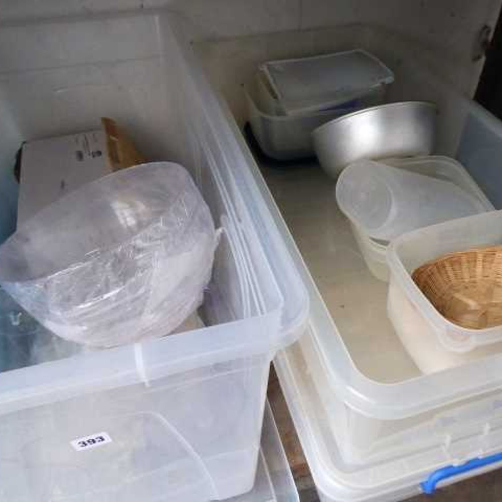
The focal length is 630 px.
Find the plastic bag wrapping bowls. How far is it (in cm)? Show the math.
Position in the image: (113, 256)
Edge pixels: (10, 294), (211, 220)
Apparent size = √((211 − 10)² + (294 − 220)²) = 214 px
Real size ≈ 25.4 cm
Depth = focal length × real size / apparent size = 630 × 25.4 / 214 = 74.8 cm
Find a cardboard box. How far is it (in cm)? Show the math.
Position in the image: (70, 165)
Edge pixels: (20, 189), (127, 138)
Apparent size = √((127 − 20)² + (189 − 138)²) = 119 px
Real size ≈ 17.1 cm
Depth = focal length × real size / apparent size = 630 × 17.1 / 119 = 90.5 cm
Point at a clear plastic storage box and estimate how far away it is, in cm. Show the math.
Position in the image: (325, 81)
Edge pixels: (268, 85), (393, 74)
Apparent size = √((393 − 268)² + (85 − 74)²) = 125 px
Real size ≈ 19.2 cm
Depth = focal length × real size / apparent size = 630 × 19.2 / 125 = 96.8 cm
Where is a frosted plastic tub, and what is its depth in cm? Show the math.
Position in the image: (399, 199)
Edge pixels: (336, 192), (485, 207)
Apparent size = √((485 − 336)² + (207 − 192)²) = 150 px
Real size ≈ 20.7 cm
Depth = focal length × real size / apparent size = 630 × 20.7 / 150 = 86.9 cm
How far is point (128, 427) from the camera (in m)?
0.625
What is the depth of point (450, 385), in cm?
60.2
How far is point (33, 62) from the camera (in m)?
0.914
